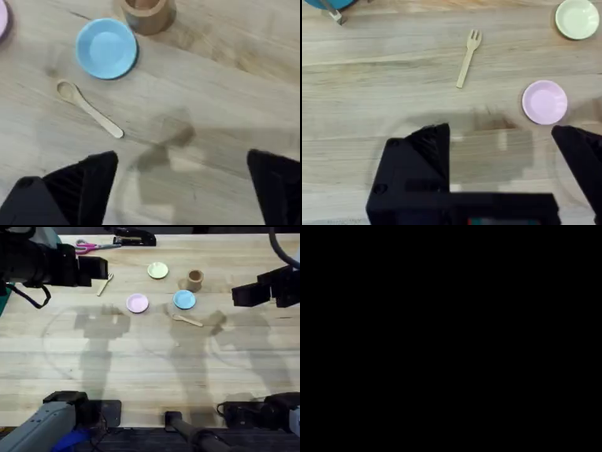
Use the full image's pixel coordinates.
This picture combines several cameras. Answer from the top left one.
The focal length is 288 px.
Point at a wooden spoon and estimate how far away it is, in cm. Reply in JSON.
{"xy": [91, 108], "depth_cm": 38.2}
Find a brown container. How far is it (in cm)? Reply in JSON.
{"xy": [149, 11], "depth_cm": 32.9}
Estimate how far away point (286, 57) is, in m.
0.391
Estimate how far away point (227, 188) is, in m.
0.388
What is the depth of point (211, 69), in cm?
38.9
